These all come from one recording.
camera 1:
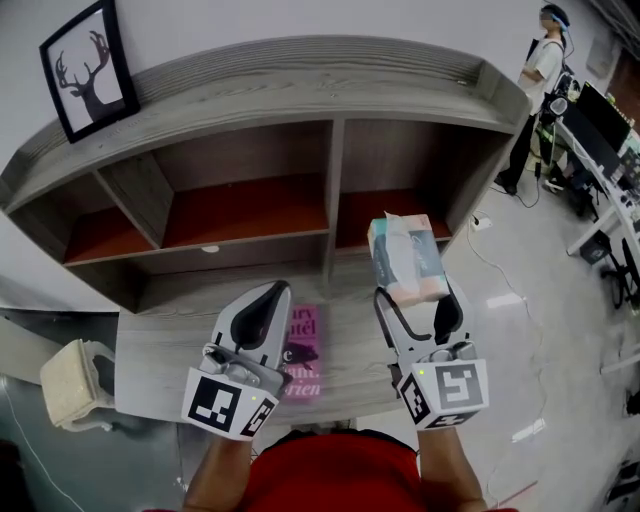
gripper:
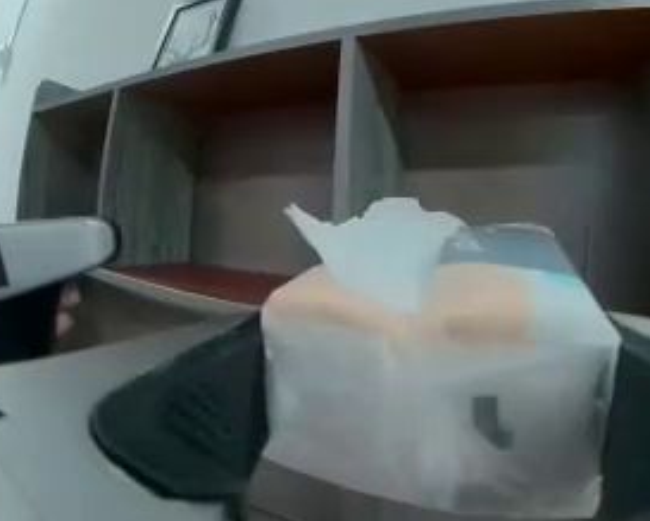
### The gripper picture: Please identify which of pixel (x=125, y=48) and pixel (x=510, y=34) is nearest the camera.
pixel (x=510, y=34)

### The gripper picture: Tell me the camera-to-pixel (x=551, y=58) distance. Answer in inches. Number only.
9.5

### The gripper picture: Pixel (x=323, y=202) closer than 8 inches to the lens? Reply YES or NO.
NO

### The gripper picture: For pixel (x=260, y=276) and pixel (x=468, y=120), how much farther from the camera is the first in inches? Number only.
4.3

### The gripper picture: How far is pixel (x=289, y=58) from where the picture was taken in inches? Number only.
12.2

